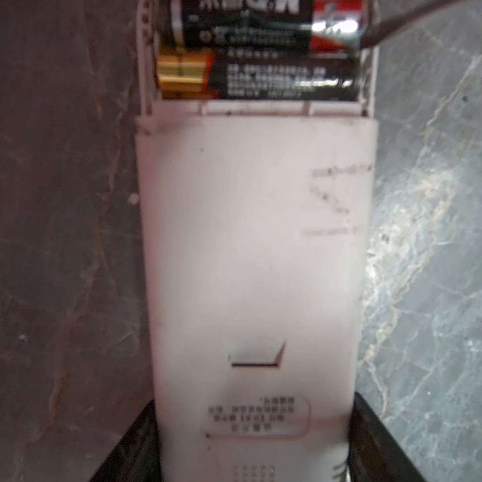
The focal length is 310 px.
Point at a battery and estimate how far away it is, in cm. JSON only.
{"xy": [209, 74], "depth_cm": 6.6}
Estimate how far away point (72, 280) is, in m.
0.089
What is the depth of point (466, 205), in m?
0.084
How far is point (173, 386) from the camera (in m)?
0.076
